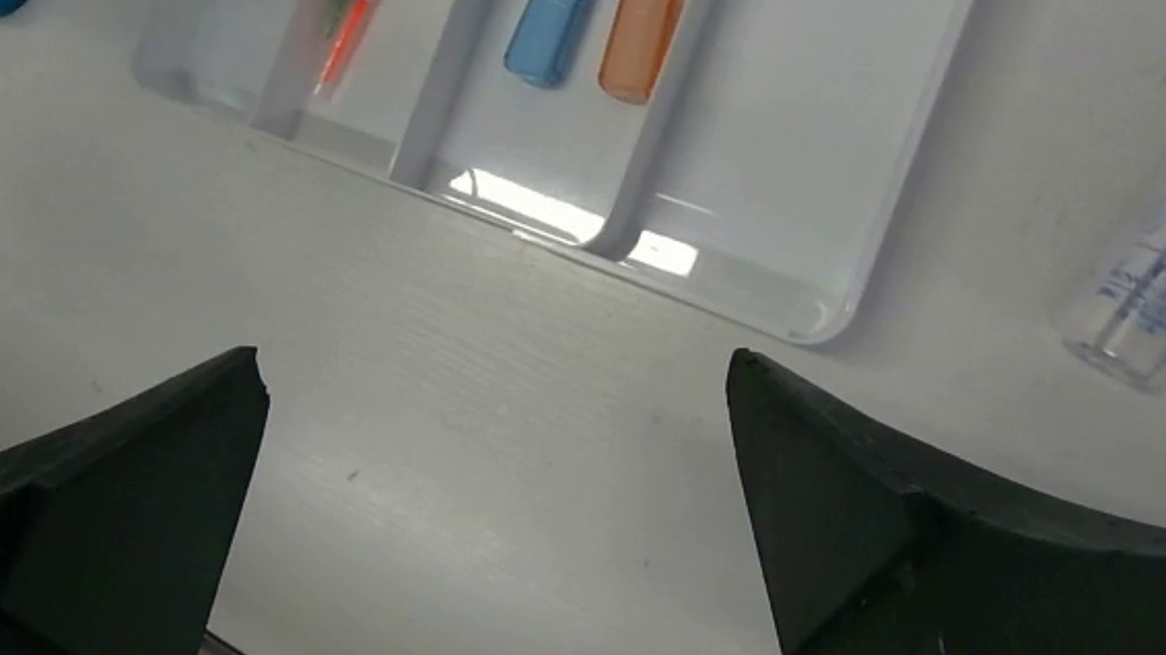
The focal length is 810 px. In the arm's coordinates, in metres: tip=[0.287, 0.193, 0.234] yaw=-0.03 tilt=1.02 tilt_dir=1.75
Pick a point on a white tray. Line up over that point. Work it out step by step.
White tray: pixel (738, 196)
Where the gripper would land: (671, 360)
Offset right in the picture ≈ 0.031 m
Offset up in the picture ≈ 0.069 m
Picture right, in the arm's axes = (cos(yaw), sin(yaw)) = (cos(-0.03), sin(-0.03)) = (1.000, -0.030)
Picture up, in the arm's axes = (-sin(yaw), cos(yaw)) = (0.030, 1.000)
Move = offset right × picture right + offset up × picture up = 0.031 × (1.000, -0.030) + 0.069 × (0.030, 1.000) = (0.033, 0.068) m
New position = tip + move = (0.287, 0.193) + (0.033, 0.068) = (0.320, 0.261) m
Distance to move = √(0.033² + 0.068²) = 0.076 m
Lined up before the move (within 0.02 m)? 0.076 ≥ 0.02, so no
